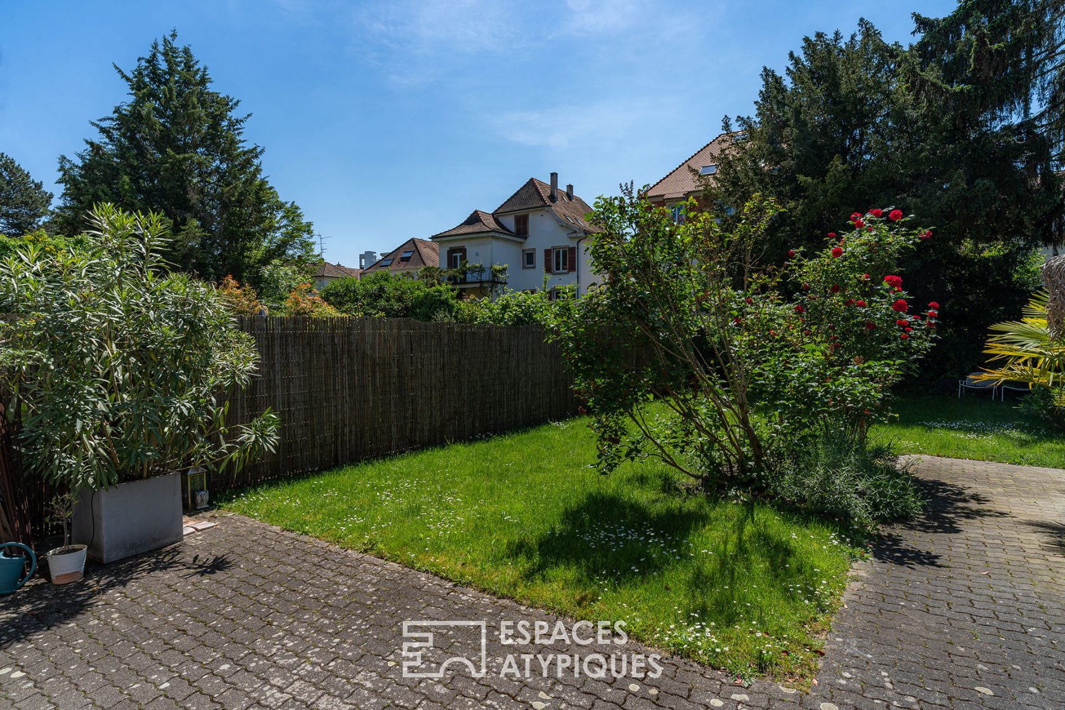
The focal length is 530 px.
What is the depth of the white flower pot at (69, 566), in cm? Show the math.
Edge pixels: (47, 558), (86, 558)
Physical size: about 29.4 cm
Apparent size = 86 - 47 = 39 px
Depth = focal length * physical size / apparent size = 530 * 29.4 / 39 = 399.5 cm
